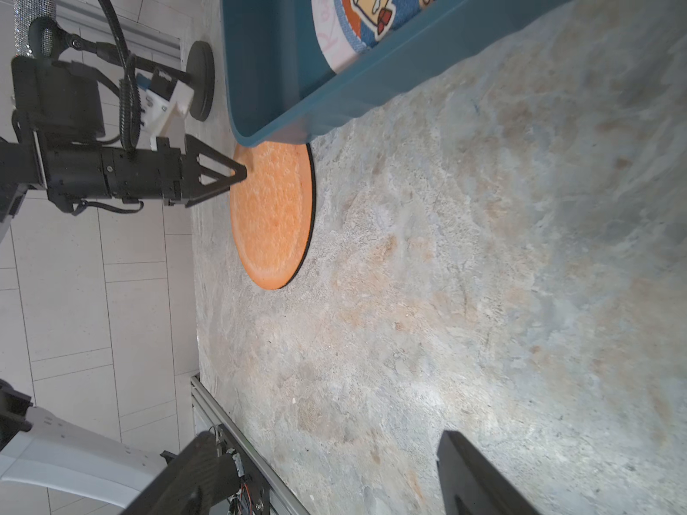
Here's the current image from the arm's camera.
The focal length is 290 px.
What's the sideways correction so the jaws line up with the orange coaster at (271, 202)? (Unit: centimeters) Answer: left by 7.6 centimeters
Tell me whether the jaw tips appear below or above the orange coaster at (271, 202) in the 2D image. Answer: below
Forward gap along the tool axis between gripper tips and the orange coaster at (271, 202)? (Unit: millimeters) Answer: 314 millimeters
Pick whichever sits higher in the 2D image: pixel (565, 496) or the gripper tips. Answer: the gripper tips
